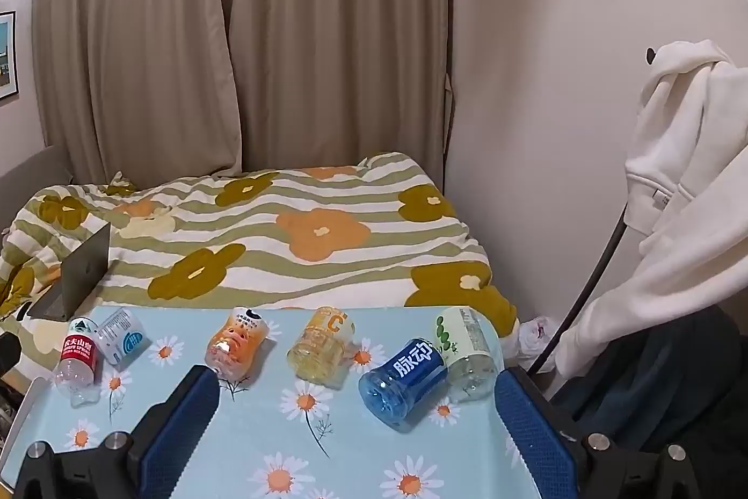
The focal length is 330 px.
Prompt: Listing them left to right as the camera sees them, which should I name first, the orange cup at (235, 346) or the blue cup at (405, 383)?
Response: The orange cup

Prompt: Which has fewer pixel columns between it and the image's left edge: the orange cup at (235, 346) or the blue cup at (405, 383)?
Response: The orange cup

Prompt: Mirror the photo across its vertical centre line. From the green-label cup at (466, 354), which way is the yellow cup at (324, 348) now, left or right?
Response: Right

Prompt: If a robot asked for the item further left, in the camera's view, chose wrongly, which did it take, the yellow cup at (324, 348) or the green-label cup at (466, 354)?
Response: The green-label cup

